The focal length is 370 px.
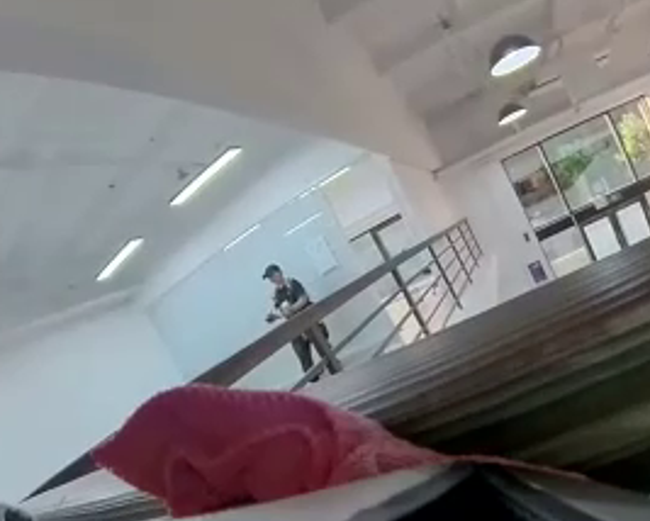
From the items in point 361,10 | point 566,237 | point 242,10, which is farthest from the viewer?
point 566,237

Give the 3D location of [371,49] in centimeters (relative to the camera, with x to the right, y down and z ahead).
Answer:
(43.2, -270.7, 449.5)

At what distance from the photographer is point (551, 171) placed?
6.295 m

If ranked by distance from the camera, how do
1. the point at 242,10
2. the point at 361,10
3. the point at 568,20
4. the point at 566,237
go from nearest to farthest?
1. the point at 242,10
2. the point at 361,10
3. the point at 568,20
4. the point at 566,237

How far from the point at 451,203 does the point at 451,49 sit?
3.196m

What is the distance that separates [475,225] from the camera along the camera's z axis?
700.0cm

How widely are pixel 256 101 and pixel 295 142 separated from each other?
3.173m

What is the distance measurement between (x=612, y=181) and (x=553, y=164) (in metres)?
1.302

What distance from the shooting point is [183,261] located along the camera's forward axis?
6381mm

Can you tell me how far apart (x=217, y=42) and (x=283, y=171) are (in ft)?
11.385

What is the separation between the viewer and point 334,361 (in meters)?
1.613

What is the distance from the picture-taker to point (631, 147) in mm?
5473

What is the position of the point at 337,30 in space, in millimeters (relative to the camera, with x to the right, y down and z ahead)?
(-20, -2495, 3832)

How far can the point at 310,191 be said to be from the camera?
5178 mm

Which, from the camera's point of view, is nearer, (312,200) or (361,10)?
(361,10)

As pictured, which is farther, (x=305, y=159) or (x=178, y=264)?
(x=178, y=264)

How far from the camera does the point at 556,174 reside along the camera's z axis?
6.260 metres

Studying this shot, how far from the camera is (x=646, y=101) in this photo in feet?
16.909

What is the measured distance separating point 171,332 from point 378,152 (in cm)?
493.2

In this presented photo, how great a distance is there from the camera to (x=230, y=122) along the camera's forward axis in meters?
4.850

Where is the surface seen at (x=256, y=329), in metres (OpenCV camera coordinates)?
(-1.061, 1.038, 5.868)

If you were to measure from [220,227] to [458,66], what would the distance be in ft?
14.822

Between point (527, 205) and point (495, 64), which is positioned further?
point (527, 205)
